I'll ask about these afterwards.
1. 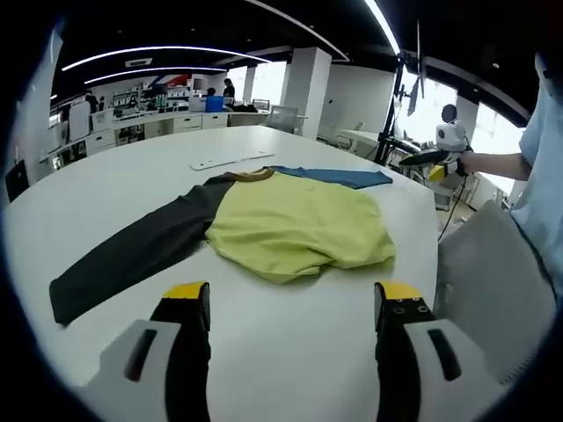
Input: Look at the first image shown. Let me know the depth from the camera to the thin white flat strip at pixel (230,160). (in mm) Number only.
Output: 530
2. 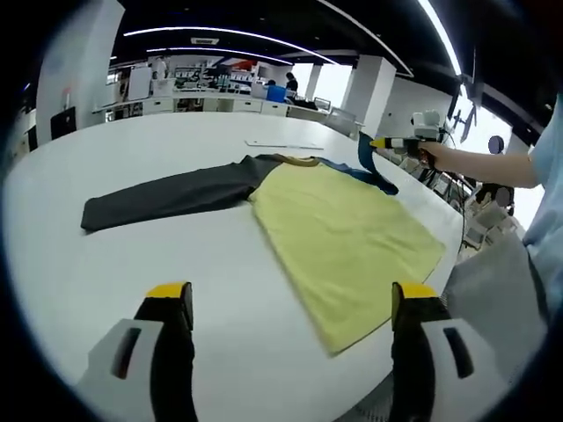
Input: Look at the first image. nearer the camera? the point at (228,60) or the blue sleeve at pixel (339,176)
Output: blue sleeve at pixel (339,176)
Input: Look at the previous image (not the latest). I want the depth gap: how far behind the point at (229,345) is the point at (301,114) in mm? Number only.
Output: 3980
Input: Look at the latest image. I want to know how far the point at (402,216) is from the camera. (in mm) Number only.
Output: 375
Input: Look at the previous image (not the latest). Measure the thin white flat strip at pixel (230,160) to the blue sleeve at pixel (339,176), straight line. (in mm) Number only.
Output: 330
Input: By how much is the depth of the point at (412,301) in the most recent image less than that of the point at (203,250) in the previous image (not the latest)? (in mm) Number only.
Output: 154
